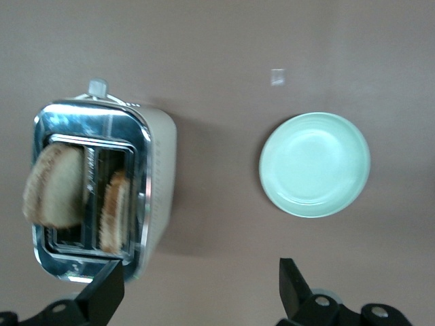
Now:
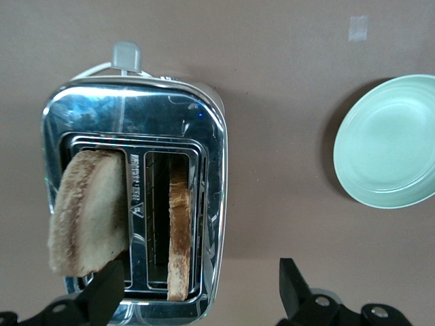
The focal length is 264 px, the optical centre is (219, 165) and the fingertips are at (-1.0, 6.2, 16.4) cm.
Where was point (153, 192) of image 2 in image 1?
[106, 180]
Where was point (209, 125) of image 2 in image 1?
[139, 133]
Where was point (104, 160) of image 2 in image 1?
[69, 150]
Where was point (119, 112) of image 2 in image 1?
[83, 121]
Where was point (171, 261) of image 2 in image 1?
[104, 219]
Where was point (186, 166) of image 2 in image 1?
[124, 159]
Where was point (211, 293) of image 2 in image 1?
[140, 257]
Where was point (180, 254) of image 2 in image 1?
[111, 215]
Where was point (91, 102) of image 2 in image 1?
[66, 113]
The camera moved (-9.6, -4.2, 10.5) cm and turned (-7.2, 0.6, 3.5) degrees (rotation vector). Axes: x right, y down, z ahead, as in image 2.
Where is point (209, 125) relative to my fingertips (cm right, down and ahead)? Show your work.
In image 1: (139, 133)
Lens distortion: small
With the camera's turn undone = (139, 133) rotated by (7.2, -0.6, -3.5) degrees = (131, 104)
Parallax in x = 131 − 209 = -78 px
Pixels from centre = 131 − 219 = -88 px
Depth = (focal length × move right − pixels from centre × move ahead) / parallax = (264 × (-9.6) − (-88) × 10.5) / (-78) = (-2534.4 − (-924)) / (-78) = -1610.4 / (-78) = 20.6 cm
Right of the camera = (x − centre x) × depth / focal length = (209 − 219) × 20.6 / 264 = -0.8 cm
Down from the camera = (y − centre y) × depth / focal length = (125 − 165) × 20.6 / 264 = -3.1 cm
From the fingertips = (right, down, depth) − fingertips = (-0.8, -3.1, 20.6) − (-1.0, 6.2, 16.4) = (0.2, -9.3, 4.2) cm
Would the fingertips close on that exact spot? no
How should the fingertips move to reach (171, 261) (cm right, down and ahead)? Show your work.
In image 1: (104, 219)
Lens distortion: small
With the camera's turn undone = (104, 219) rotated by (7.2, -0.6, -3.5) degrees = (105, 192)
Parallax in y = 192 − 261 = -69 px
Pixels from centre = 192 − 165 = 27 px
Depth = (focal length × move down − pixels from centre × move ahead) / parallax = (264 × (-4.2) − 27 × 10.5) / (-69) = (-1108.8 − 283.5) / (-69) = -1392.3 / (-69) = 20.2 cm
Right of the camera = (x − centre x) × depth / focal length = (171 − 219) × 20.2 / 264 = -3.7 cm
Down from the camera = (y − centre y) × depth / focal length = (261 − 165) × 20.2 / 264 = 7.3 cm
From the fingertips = (right, down, depth) − fingertips = (-3.7, 7.3, 20.2) − (-1.0, 6.2, 16.4) = (-2.7, 1.1, 3.8) cm
Would the fingertips close on that exact spot? no
